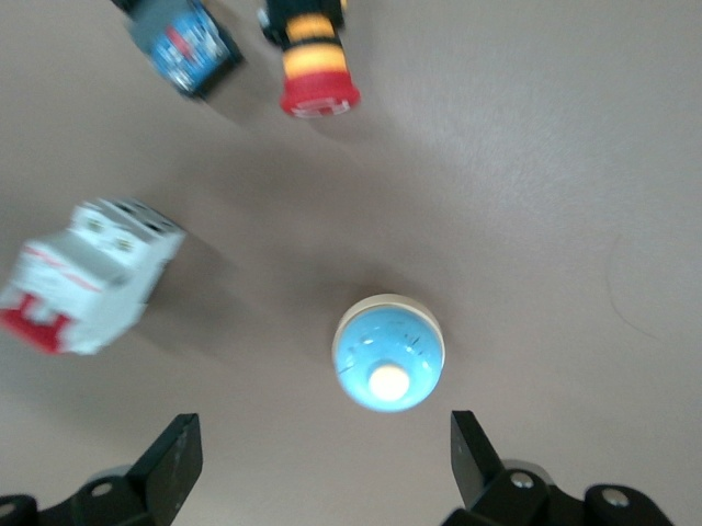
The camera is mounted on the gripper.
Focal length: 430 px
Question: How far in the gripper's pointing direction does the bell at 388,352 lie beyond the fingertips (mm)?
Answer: About 52 millimetres, forward only.

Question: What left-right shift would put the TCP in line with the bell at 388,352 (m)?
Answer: Around 0.029 metres to the right.

